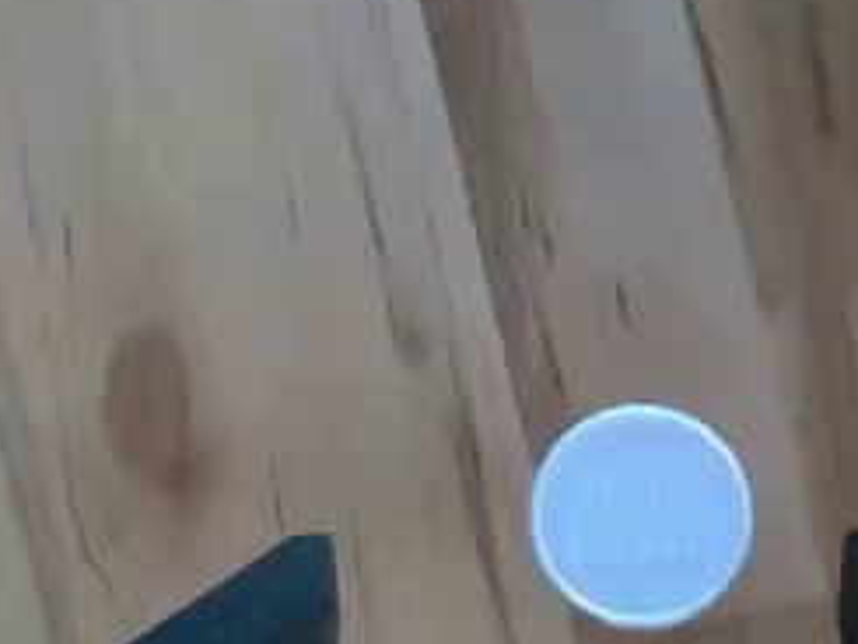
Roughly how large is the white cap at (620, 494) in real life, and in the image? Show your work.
Actual size ≈ 2.6 cm
Endpoints: (563, 437), (719, 593)
Size in pixels = sqrt((719 - 563)^2 + (593 - 437)^2) = 221 px
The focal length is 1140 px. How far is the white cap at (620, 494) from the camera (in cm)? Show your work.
Depth = focal length * actual size / size in pixels = 1140 * 2.6 / 221 = 13.4 cm
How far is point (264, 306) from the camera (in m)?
0.200
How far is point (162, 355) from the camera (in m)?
0.203
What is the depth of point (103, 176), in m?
0.205
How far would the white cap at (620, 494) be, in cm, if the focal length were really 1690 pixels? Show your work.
Depth = focal length * actual size / size in pixels = 1690 * 2.6 / 221 = 19.9 cm
